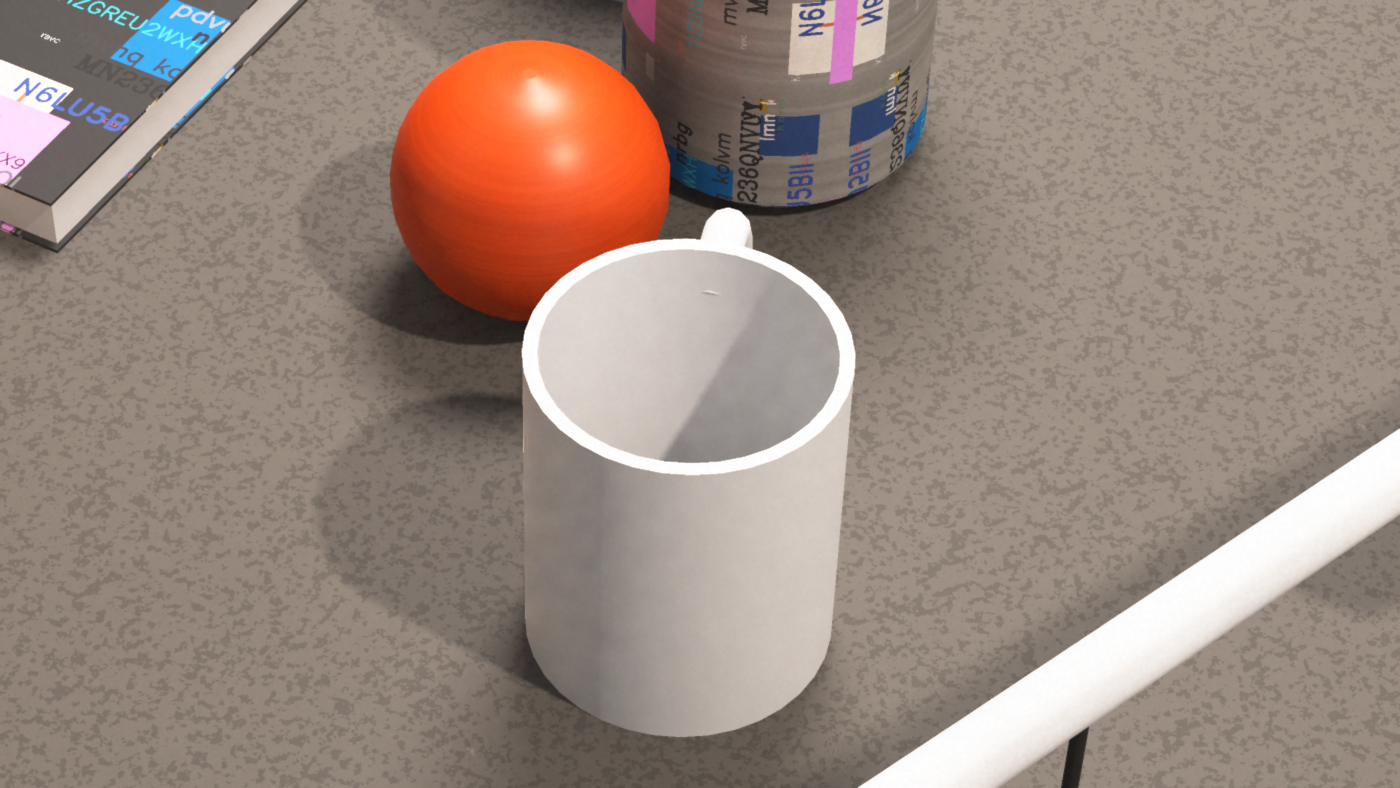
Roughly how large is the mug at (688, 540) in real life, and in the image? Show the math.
True size: about 10.7 cm
Edge pixels: (688, 239), (688, 736)
Size in pixels = 736 - 239 = 497 px
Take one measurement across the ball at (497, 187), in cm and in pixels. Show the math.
True size: about 6.5 cm
Edge pixels: (406, 246), (641, 97)
Size in pixels = sqrt((641 - 406)^2 + (246 - 97)^2) = 278 px
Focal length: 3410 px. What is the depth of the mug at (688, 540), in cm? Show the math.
Distance = focal length * true size / size in pixels = 3410 * 10.7 / 497 = 73.4 cm
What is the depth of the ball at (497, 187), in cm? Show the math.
Distance = focal length * true size / size in pixels = 3410 * 6.5 / 278 = 79.7 cm
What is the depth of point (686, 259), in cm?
72.7
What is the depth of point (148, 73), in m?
0.861
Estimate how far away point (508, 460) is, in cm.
79.4
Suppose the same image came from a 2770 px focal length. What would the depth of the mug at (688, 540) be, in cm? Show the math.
Distance = focal length * true size / size in pixels = 2770 * 10.7 / 497 = 59.6 cm
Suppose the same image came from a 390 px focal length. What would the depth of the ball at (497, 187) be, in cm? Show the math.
Distance = focal length * true size / size in pixels = 390 * 6.5 / 278 = 9.1 cm
